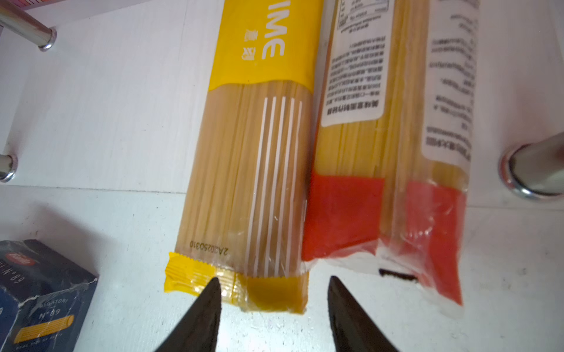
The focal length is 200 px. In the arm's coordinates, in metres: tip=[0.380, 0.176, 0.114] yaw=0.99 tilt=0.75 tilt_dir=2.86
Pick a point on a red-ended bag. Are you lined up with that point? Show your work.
Red-ended bag: pixel (344, 213)
Going straight down, the gripper lands at: (274, 281)
Gap right in the picture ≈ 0.038 m
Gap up in the picture ≈ 0.032 m
Picture right, in the arm's axes = (cos(yaw), sin(yaw)) = (cos(0.99), sin(0.99)) = (0.549, 0.836)
Picture up, in the arm's axes = (-sin(yaw), cos(yaw)) = (-0.836, 0.549)
Move = gap right × picture right + gap up × picture up = 0.038 × (0.549, 0.836) + 0.032 × (-0.836, 0.549) = (-0.006, 0.049) m
Target = tip + move = (0.380, 0.176) + (-0.006, 0.049) = (0.374, 0.225) m
Length of the move = √((-0.006)² + 0.049²) = 0.049 m
Lined up (within 0.02 m)? 0.049 ≥ 0.02, so no
